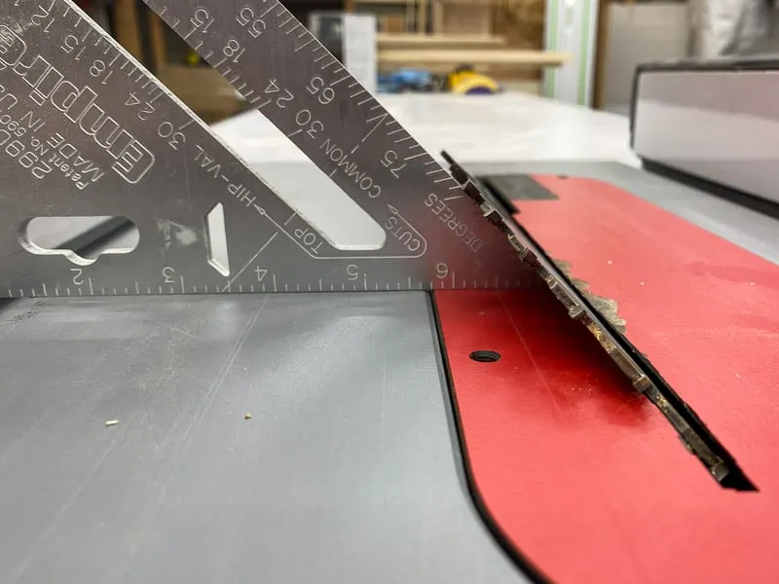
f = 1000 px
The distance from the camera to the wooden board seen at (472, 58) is 3.25 metres.
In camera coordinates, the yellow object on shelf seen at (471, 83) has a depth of 3.29 metres.
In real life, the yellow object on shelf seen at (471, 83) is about 0.18 metres long.
